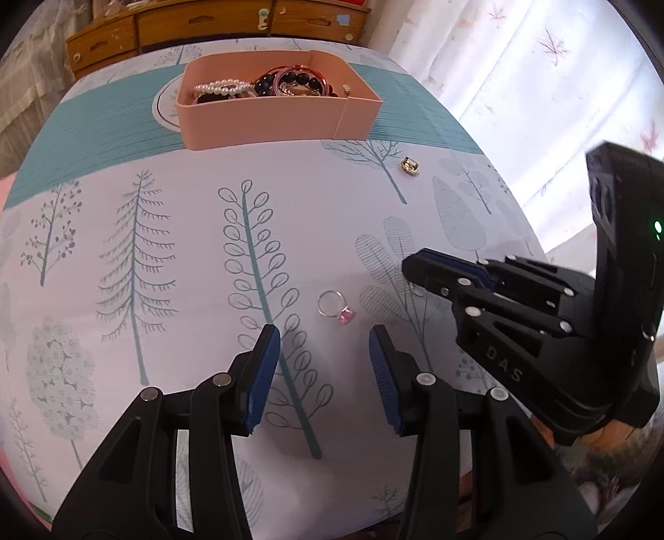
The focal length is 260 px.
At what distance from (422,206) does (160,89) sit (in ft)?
1.12

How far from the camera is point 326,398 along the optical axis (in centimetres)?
13.2

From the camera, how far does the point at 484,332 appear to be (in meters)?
0.09

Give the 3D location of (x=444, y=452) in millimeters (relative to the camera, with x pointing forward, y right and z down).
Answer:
(45, 29, 47)

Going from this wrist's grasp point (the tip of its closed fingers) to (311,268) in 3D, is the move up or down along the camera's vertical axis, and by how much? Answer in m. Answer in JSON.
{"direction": "up", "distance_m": 0.031}

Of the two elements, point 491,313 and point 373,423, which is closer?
point 491,313

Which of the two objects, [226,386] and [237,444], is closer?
[226,386]

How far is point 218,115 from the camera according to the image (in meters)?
0.16

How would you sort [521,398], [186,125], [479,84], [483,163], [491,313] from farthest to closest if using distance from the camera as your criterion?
[479,84], [483,163], [186,125], [491,313], [521,398]

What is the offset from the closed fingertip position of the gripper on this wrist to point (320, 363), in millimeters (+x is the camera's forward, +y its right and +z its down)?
(10, -3, 24)

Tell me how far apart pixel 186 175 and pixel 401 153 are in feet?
0.68

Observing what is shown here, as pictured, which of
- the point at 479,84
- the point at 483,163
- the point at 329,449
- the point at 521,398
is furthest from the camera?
the point at 479,84

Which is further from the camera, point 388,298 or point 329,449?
point 388,298

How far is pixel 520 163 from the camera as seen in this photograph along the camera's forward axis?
0.34 meters

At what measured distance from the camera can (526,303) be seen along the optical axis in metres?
0.12

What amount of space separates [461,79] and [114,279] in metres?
0.68

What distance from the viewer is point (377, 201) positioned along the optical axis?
204 mm

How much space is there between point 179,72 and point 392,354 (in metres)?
0.41

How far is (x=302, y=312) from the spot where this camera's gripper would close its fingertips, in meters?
0.03

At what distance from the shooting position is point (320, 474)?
0.11m

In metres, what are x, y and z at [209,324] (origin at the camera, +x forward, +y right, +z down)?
(0.134, -0.067, 0.037)

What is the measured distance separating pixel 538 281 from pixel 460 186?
163 millimetres

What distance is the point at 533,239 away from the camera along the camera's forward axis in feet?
0.83

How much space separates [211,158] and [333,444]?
224 mm

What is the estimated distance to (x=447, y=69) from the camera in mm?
421

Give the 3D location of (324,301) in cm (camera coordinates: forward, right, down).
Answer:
(15.7, -0.1, 2.5)

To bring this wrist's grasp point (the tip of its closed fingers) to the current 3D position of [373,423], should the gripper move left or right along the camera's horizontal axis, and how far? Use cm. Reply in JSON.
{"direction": "right", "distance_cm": 2.9}
